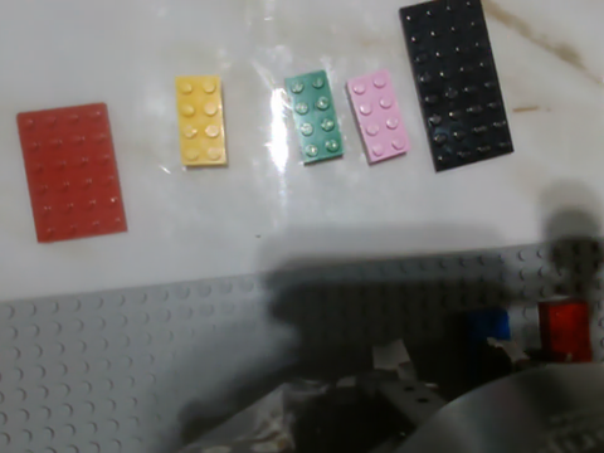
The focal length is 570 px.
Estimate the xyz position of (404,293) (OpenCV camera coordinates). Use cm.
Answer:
(4.1, 2.7, 22.6)

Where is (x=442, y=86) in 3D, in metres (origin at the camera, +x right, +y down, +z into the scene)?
(0.055, -0.055, 0.220)

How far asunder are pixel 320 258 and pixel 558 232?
0.322 feet

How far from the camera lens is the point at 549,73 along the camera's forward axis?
22.4cm

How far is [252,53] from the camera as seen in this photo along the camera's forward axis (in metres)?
0.22

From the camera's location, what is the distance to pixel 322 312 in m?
0.23

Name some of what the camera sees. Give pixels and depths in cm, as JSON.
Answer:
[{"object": "larger red plate", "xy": [72, 173], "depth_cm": 21.8}, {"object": "grey baseplate", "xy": [84, 366], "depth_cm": 22.3}, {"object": "red small Lego block", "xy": [563, 325], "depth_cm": 21.8}, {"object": "blue small Lego block", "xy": [487, 325], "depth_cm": 21.7}]

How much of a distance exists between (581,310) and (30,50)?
0.23 meters

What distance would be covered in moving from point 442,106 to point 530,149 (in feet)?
0.13

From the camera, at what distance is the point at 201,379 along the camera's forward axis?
0.23m

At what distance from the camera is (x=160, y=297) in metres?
0.22

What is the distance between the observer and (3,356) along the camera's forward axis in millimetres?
222

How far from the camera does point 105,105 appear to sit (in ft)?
0.71

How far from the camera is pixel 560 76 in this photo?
224mm

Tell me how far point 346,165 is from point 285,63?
45mm
